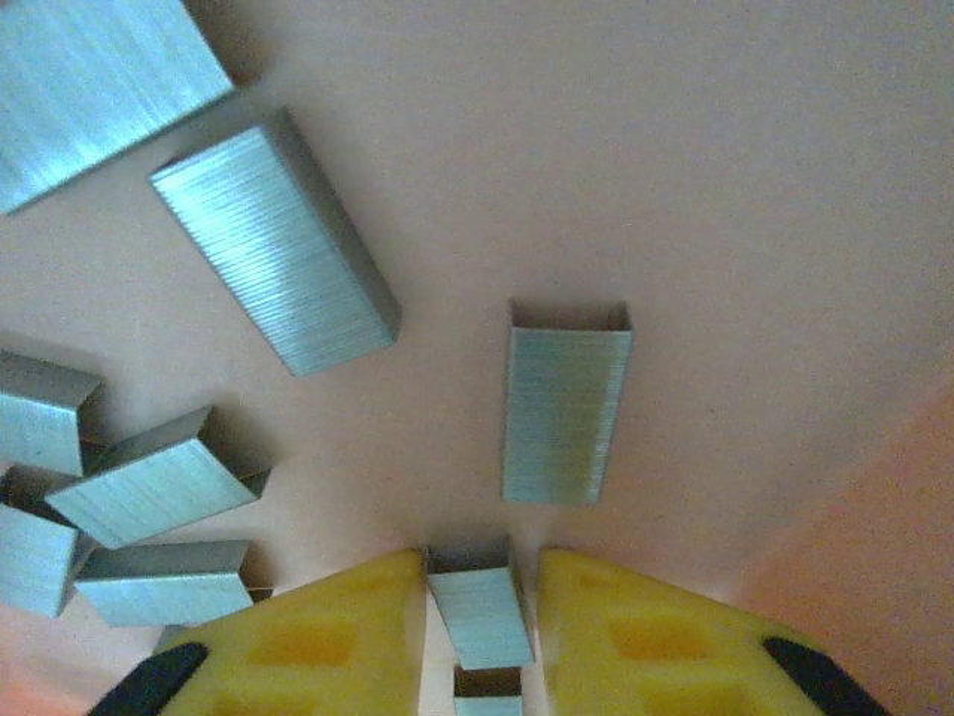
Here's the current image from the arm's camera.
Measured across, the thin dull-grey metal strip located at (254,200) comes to 1.3 cm.
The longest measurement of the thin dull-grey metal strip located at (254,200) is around 2.3 cm.
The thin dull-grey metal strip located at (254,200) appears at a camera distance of 5.2 cm.
